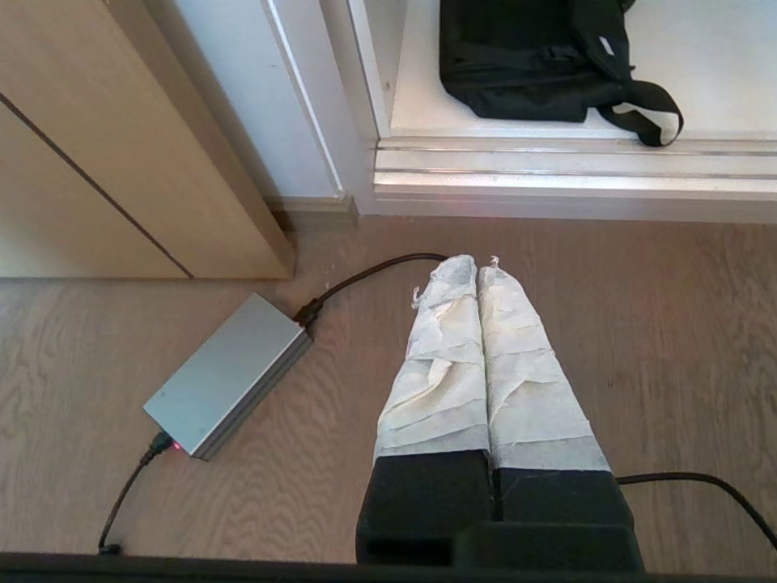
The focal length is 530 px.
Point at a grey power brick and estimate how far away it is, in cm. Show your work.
Position in the image: (230, 377)
Opposite edges: (171, 438), (283, 314)
Size in pixels = sqrt((283 - 171)^2 + (438 - 314)^2) = 167 px
Actual size ≈ 21.8 cm
Distance = focal length * actual size / size in pixels = 530 * 21.8 / 167 = 69.2 cm
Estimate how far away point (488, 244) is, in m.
0.83
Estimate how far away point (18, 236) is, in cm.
71.3
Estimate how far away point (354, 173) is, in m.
0.77
